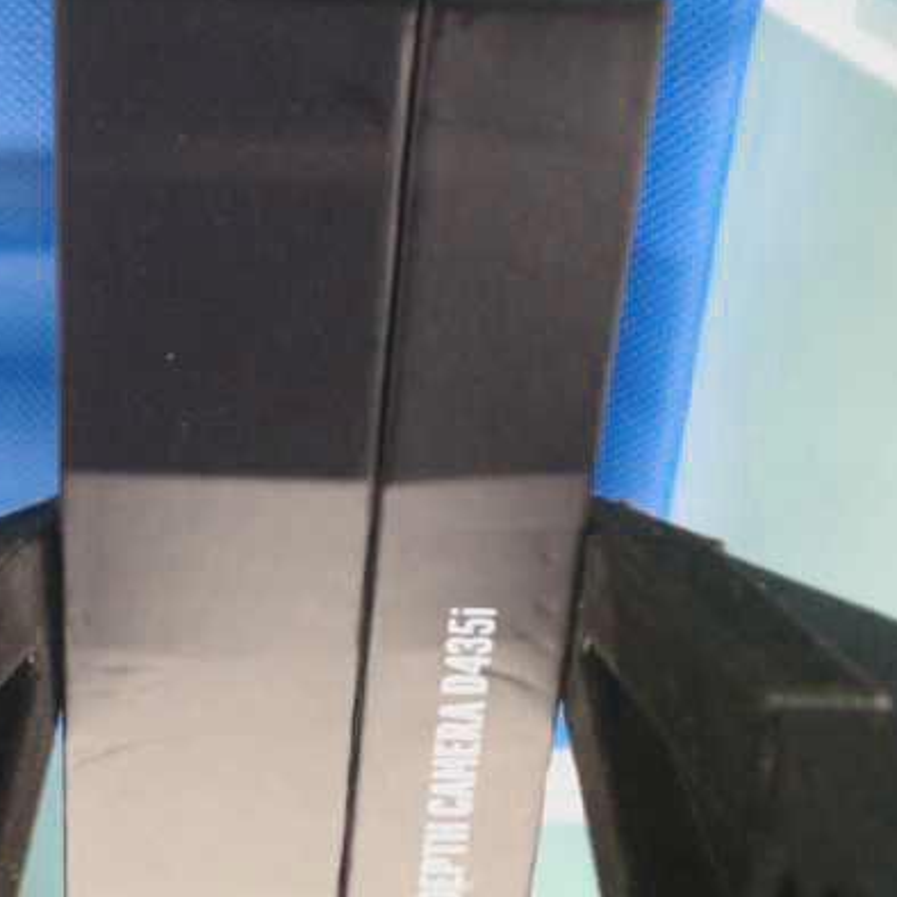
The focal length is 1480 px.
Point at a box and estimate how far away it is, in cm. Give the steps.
Location: (354, 463)
Endpoints: (62, 442), (597, 442)
Apparent size = 597 - 62 = 535 px
True size ≈ 5.1 cm
Depth = focal length * true size / apparent size = 1480 * 5.1 / 535 = 14.1 cm
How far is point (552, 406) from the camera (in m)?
0.138
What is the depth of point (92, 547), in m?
0.145
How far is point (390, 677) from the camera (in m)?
0.152
